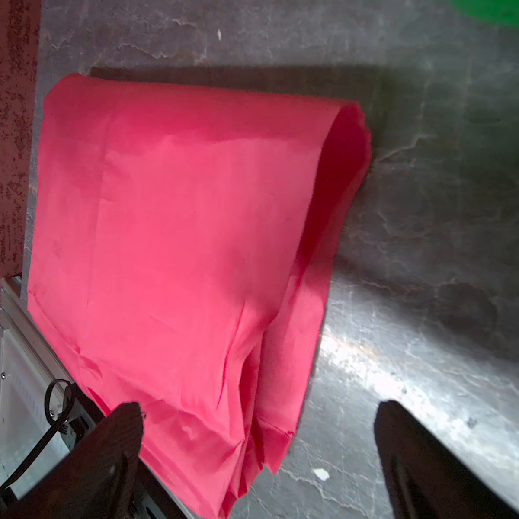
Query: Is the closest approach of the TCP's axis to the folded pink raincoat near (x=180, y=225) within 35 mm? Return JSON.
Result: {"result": false}
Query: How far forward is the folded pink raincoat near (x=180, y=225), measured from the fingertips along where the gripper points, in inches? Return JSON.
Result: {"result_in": 3.0}
